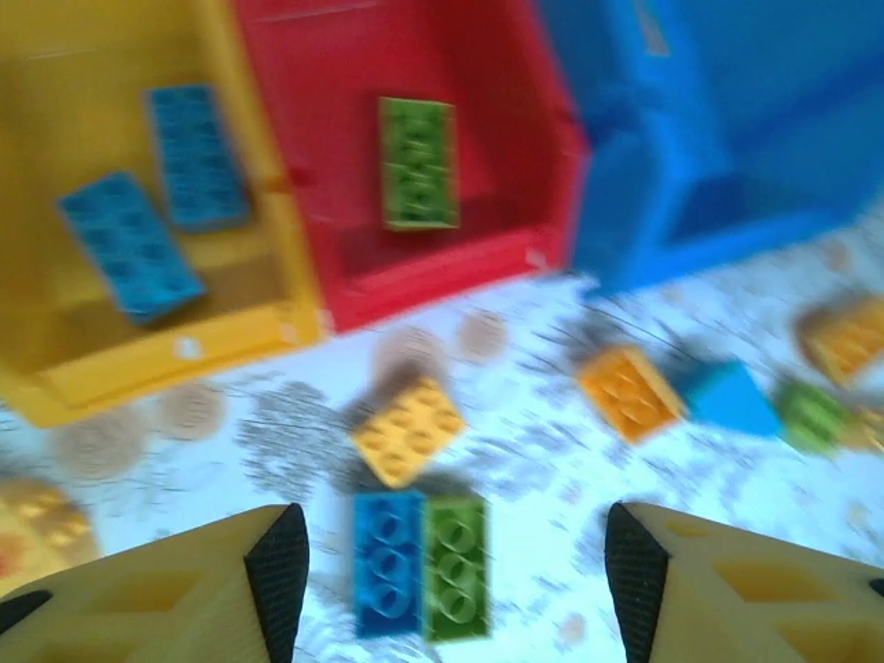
Prompt: Should someone behind the camera, looking the same way, grab the blue bin located at x=732, y=113 with their left or right hand to avoid reaching across their body?
Response: right

Prompt: Picture a shutter sliding down over the image from the top. Which gets covered first: the green brick located at x=456, y=583 or the orange-yellow brick located at x=633, y=397?
Response: the orange-yellow brick

Prompt: Would nudging the orange-yellow brick located at x=633, y=397 a little to the right in the camera's view make the gap between the orange-yellow brick located at x=633, y=397 and the gripper smaller or larger?
Response: larger

Prompt: To grab the blue bin located at x=732, y=113, should the gripper move toward the left or right side of the image?
Response: right

Prompt: If the orange-yellow brick located at x=633, y=397 were slid left in the camera's view with the gripper held still, would the two get closer?
Response: yes

Prompt: Someone meant to say 'the right one' of the green brick located at x=456, y=583 and the blue brick located at x=112, y=217, as the camera sees them, but said 'the left one' by mistake. Which did they intend, the green brick located at x=456, y=583 or the blue brick located at x=112, y=217?
Response: the green brick

